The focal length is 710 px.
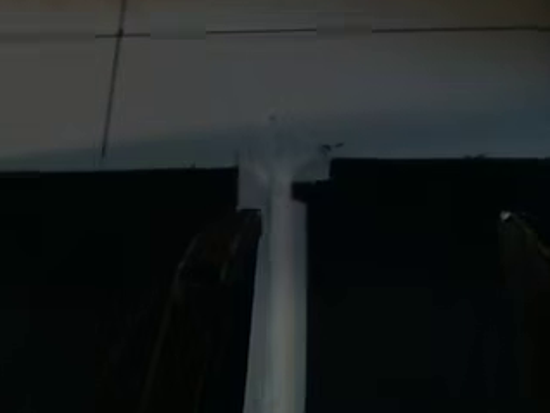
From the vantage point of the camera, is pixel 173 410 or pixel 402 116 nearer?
pixel 173 410

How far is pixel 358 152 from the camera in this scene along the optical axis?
65.7 cm

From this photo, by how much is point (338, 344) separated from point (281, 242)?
101mm

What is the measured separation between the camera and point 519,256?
99 mm

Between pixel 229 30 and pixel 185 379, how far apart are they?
68.8cm

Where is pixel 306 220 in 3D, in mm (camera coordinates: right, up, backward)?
(29, -12, -633)

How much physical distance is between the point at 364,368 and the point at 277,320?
82mm

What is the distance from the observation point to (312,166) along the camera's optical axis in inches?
25.71

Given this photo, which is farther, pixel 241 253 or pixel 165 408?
pixel 241 253

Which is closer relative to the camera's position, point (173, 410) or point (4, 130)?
point (173, 410)

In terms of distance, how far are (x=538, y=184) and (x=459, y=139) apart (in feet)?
0.28

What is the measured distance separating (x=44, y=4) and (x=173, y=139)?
0.746 feet

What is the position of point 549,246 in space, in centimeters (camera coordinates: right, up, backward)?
(3.6, -0.5, -9.2)

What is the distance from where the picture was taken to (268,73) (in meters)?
0.70

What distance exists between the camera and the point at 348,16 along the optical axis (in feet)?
2.40

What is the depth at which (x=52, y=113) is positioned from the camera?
69.6cm

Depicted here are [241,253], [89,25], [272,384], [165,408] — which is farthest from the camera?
[89,25]

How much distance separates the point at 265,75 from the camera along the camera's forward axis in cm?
70.2

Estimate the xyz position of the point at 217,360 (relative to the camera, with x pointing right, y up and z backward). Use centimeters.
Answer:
(-0.6, -1.5, -7.3)

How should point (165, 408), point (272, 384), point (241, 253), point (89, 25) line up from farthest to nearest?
point (89, 25) > point (272, 384) > point (241, 253) > point (165, 408)

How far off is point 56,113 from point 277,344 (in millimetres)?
313

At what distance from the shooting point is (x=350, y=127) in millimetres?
669

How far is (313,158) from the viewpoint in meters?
0.66
